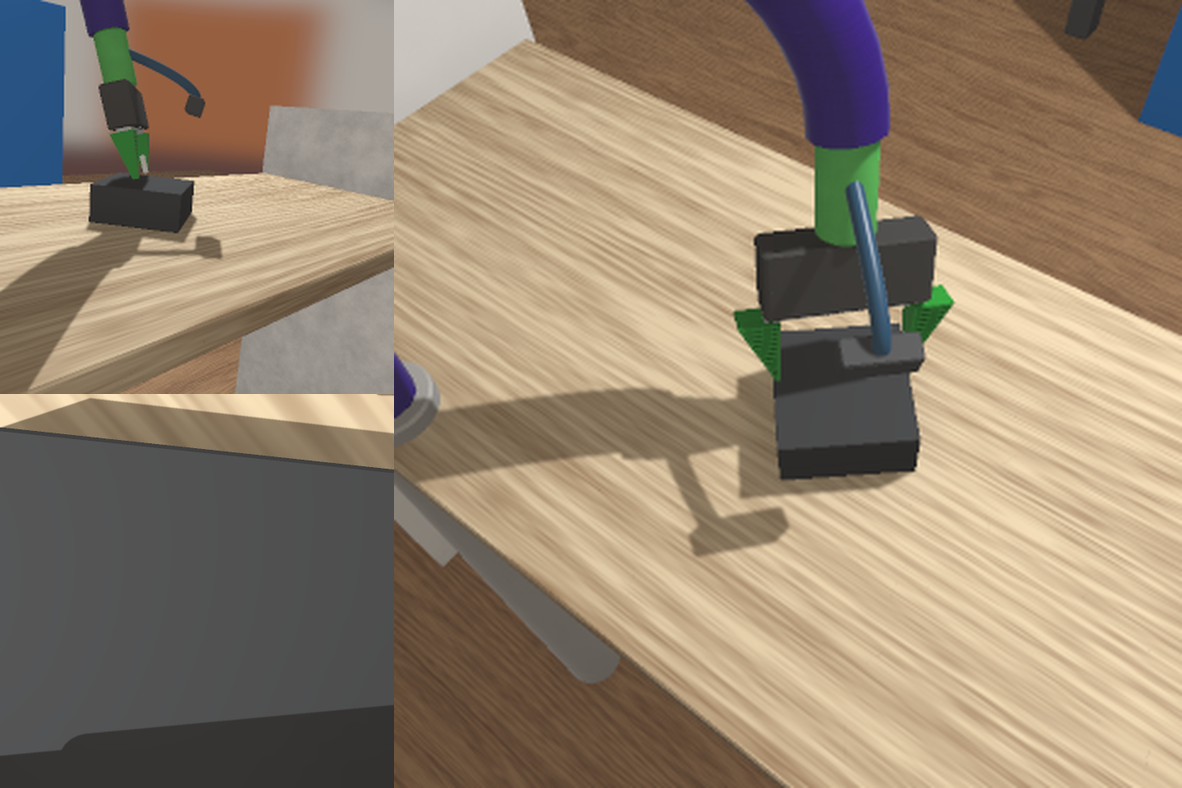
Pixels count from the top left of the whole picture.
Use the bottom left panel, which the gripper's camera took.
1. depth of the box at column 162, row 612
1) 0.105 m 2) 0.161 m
1
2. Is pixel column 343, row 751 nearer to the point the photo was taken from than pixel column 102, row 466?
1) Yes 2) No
2
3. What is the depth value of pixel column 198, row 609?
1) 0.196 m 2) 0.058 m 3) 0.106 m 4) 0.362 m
3
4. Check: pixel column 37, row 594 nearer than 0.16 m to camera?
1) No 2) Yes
2
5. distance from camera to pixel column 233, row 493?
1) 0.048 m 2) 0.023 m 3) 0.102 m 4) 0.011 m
3
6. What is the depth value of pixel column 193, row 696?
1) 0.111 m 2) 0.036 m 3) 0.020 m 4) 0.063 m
1
